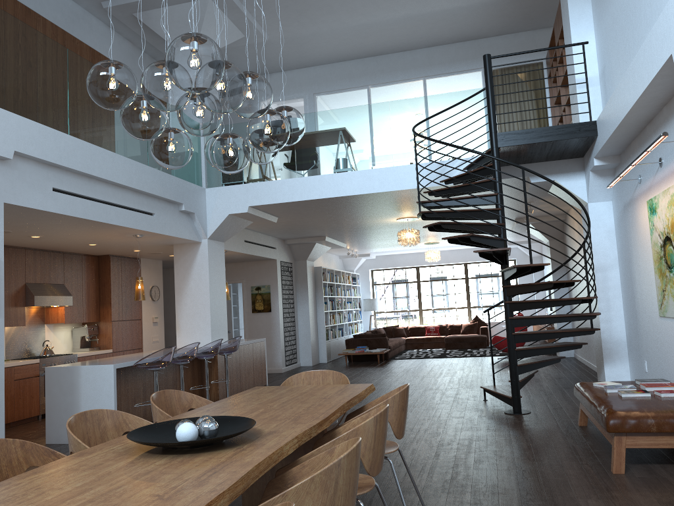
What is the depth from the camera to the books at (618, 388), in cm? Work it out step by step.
Edges: (603, 389), (636, 388)
Actual size across the line of sight ≈ 29.4 cm
Size in the image = √((636 - 603)² + (389 - 388)²) = 33 px
Focal length ≈ 580 px
Depth = focal length × actual size / size in the image = 580 × 29.4 / 33 = 516.7 cm
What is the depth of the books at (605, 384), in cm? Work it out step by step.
Edges: (592, 384), (621, 384)
Actual size across the line of sight ≈ 27.5 cm
Size in the image = 621 - 592 = 29 px
Depth = focal length × actual size / size in the image = 580 × 27.5 / 29 = 550.0 cm
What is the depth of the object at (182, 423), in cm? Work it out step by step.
Edges: (174, 429), (192, 421)
Actual size across the line of sight ≈ 9.3 cm
Size in the image = √((192 - 174)² + (429 - 421)²) = 20 px
Depth = focal length × actual size / size in the image = 580 × 9.3 / 20 = 269.7 cm
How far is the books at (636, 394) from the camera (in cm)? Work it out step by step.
Edges: (618, 395), (650, 394)
Actual size across the line of sight ≈ 27.5 cm
Size in the image = √((650 - 618)² + (395 - 394)²) = 32 px
Depth = focal length × actual size / size in the image = 580 × 27.5 / 32 = 498.4 cm
